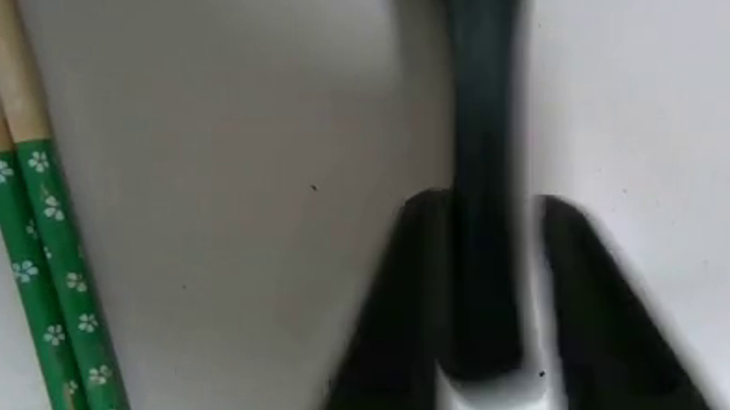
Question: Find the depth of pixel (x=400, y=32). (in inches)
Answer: 5.7

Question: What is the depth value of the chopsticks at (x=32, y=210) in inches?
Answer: 5.6

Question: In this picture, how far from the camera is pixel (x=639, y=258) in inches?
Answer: 5.9

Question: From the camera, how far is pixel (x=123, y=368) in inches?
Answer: 5.9

